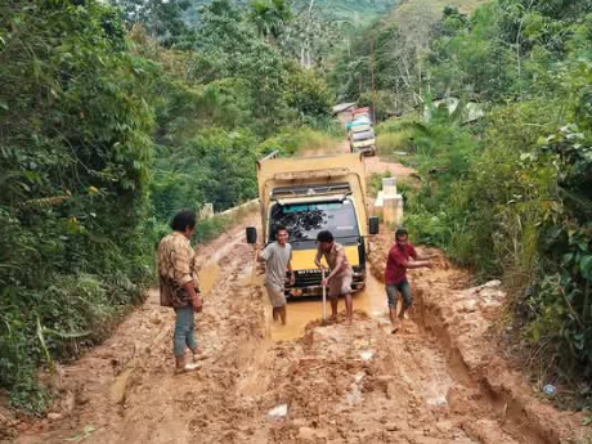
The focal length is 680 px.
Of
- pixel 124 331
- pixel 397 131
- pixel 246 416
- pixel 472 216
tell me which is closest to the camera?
pixel 246 416

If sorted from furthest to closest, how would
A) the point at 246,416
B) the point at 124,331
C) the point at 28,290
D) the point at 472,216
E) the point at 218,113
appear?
the point at 218,113 → the point at 472,216 → the point at 124,331 → the point at 28,290 → the point at 246,416

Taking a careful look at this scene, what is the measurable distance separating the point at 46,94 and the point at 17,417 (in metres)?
3.46

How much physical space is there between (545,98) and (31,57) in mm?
9055

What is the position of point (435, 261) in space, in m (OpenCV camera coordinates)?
(2.91, 0.83, 14.00)

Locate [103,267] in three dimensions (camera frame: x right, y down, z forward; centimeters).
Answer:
(-316, 74, 1136)

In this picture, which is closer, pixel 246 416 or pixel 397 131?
pixel 246 416

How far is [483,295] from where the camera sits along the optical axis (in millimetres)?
10071

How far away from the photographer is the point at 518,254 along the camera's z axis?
871 centimetres

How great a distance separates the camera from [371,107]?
56.3 meters

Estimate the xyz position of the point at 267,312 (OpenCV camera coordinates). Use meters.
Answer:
(-0.49, 1.52, 11.54)

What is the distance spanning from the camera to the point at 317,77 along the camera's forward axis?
5343 centimetres

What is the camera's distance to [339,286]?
10.1m

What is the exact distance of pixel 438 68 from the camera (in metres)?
35.6

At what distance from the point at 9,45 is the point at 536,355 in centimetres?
581

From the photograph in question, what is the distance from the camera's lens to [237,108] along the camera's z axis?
29.7 m

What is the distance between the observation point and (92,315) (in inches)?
379

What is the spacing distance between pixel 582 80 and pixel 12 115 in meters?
5.77

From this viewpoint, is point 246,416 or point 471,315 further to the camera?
point 471,315

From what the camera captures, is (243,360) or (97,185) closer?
(243,360)

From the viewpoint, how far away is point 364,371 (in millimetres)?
7458

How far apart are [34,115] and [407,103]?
48247mm

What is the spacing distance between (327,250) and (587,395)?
487 cm
